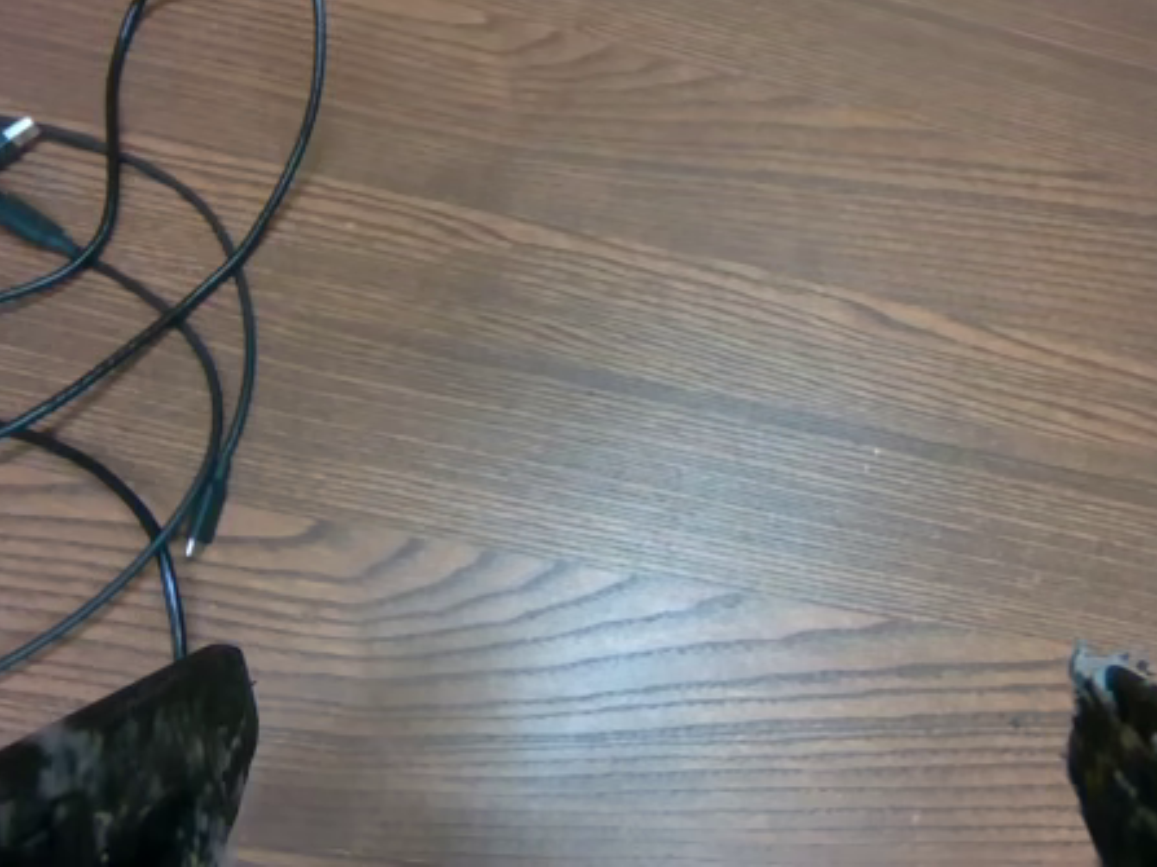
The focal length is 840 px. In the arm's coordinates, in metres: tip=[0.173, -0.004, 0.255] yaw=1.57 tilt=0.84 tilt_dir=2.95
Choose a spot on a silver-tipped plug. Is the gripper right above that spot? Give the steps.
Silver-tipped plug: at (3, 135)
Where the gripper would land: (528, 715)
Offset right in the image ~ -0.243 m
Offset up in the image ~ 0.231 m
Image right, in the arm's axes = (cos(yaw), sin(yaw)) = (cos(1.57), sin(1.57)) = (0.001, 1.000)
Image up, in the arm's axes = (-sin(yaw), cos(yaw)) = (-1.000, 0.001)
Move = offset right * image right + offset up * image up = -0.243 * (0.001, 1.000) + 0.231 * (-1.000, 0.001) = (-0.231, -0.243) m
New position = tip + move = (0.173, -0.004) + (-0.231, -0.243) = (-0.058, -0.247) m
Length of the move = sqrt((-0.231)**2 + (-0.243)**2) = 0.335 m
Lined up (within 0.02 m)? 0.335 >= 0.02, so no
